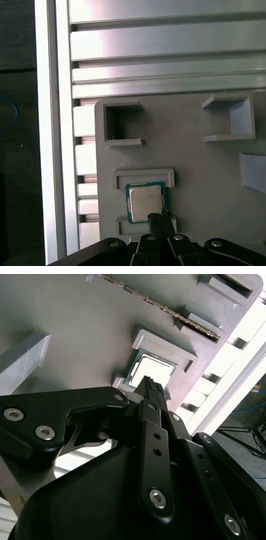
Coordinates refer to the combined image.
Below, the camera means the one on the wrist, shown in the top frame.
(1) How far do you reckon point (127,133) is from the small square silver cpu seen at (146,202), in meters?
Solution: 0.069 meters
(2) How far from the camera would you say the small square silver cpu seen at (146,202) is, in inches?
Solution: 8.0 inches
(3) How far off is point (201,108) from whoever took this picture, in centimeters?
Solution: 21.6 centimeters
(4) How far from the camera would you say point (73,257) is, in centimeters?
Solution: 9.3 centimeters
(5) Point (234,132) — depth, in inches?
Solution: 8.0 inches
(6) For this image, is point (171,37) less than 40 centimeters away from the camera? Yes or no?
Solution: yes
